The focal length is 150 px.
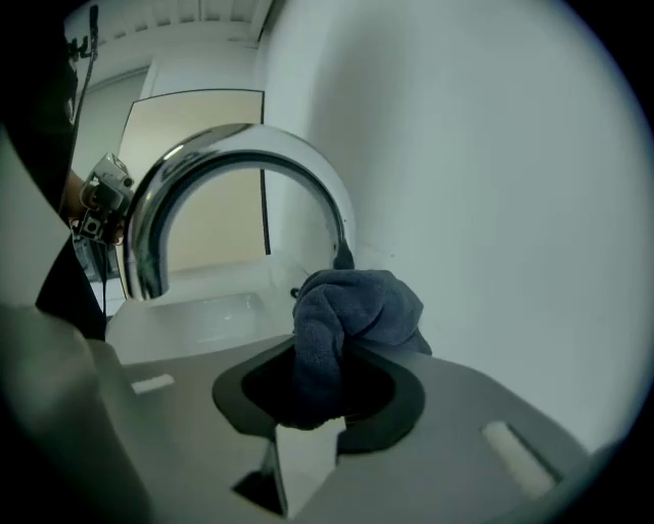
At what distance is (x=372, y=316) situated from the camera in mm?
90

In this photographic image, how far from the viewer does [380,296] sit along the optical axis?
0.308 feet

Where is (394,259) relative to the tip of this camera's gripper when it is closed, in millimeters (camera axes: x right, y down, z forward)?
(98, -49, 78)

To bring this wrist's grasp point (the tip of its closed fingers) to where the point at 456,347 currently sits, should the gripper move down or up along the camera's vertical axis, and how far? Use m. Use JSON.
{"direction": "down", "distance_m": 0.037}

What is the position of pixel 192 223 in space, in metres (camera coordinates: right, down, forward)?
(-0.693, -0.174, 0.664)

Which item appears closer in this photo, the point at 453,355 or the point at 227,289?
the point at 453,355

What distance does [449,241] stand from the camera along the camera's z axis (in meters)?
0.122

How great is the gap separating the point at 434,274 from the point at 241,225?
2.896 ft

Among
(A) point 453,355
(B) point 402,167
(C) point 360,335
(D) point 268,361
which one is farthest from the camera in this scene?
(B) point 402,167

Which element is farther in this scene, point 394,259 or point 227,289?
point 227,289

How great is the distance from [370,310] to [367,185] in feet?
0.590

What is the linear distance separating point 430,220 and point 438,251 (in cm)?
3.2

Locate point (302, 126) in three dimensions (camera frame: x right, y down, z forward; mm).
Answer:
(-53, -337, 329)

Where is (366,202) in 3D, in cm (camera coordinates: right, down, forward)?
(6.3, -7.9, 21.4)

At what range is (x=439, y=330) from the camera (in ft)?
0.425

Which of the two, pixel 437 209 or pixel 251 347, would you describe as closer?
pixel 251 347

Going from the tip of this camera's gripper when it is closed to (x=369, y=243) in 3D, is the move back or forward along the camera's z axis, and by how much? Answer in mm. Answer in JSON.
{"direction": "forward", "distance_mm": 117}

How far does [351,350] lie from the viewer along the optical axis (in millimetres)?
78

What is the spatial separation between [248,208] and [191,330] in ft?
2.201

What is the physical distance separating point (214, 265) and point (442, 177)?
0.675 meters

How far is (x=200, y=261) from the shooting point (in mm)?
706

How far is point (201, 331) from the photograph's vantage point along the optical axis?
1.076ft

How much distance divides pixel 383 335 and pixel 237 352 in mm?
88

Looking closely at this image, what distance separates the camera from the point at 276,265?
1.736 feet

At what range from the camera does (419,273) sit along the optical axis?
0.155 metres

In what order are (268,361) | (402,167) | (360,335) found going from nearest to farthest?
1. (268,361)
2. (360,335)
3. (402,167)

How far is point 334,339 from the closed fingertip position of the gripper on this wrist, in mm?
30
